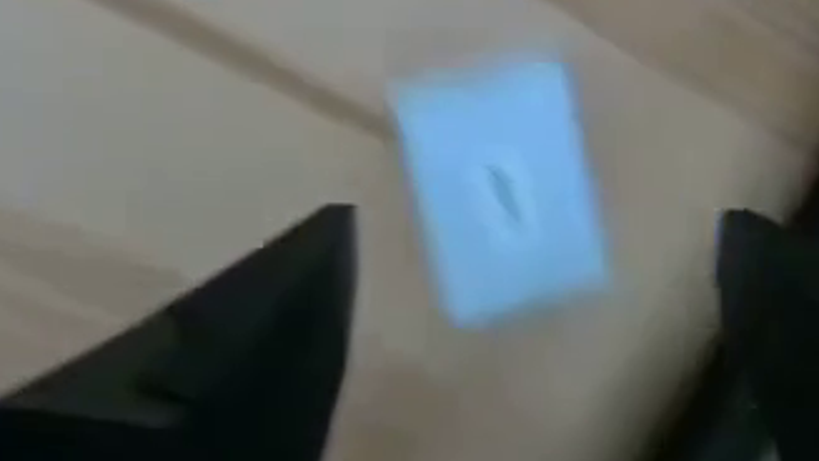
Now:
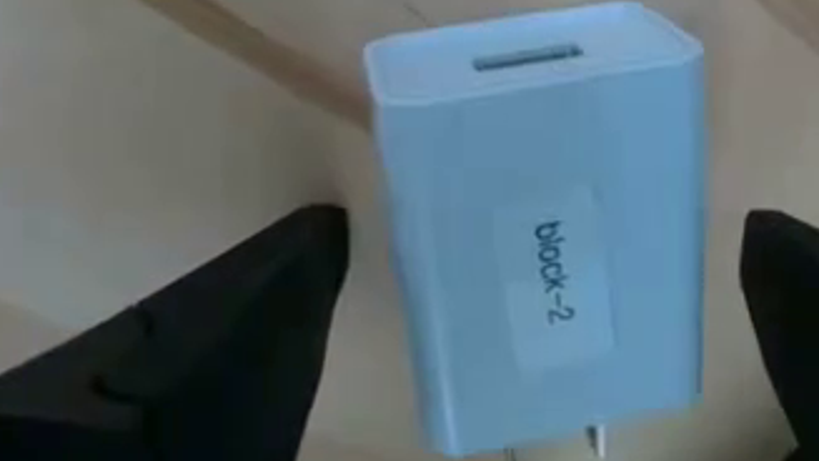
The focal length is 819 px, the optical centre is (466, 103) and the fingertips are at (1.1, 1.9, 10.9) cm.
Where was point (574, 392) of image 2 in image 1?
[539, 275]
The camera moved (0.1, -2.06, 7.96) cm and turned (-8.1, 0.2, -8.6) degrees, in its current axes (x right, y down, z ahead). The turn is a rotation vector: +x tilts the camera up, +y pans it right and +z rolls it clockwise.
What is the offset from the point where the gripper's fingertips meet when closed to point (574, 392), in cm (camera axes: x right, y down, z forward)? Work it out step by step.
In image 1: (539, 275)
Lens distortion: small
Without the rotation = (539, 275) rotated by (8.1, -0.2, 8.6) degrees = (517, 166)
Parallax in y = 166 − 392 = -226 px
Pixels from centre = 166 − 103 = 63 px
Depth = (focal length × move down − pixels from centre × move ahead) / parallax = (819 × (-2.06) − 63 × 7.96) / (-226) = (-1687.14 − 501.48) / (-226) = -2188.62 / (-226) = 9.7 cm
Right of the camera = (x − centre x) × depth / focal length = (574 − 466) × 9.7 / 819 = 1.3 cm
Down from the camera = (y − centre y) × depth / focal length = (392 − 103) × 9.7 / 819 = 3.4 cm
From the fingertips = (right, down, depth) − fingertips = (1.3, 3.4, 9.7) − (1.1, 1.9, 10.9) = (0.2, 1.5, -1.2) cm
Would the fingertips close on that exact spot? maybe
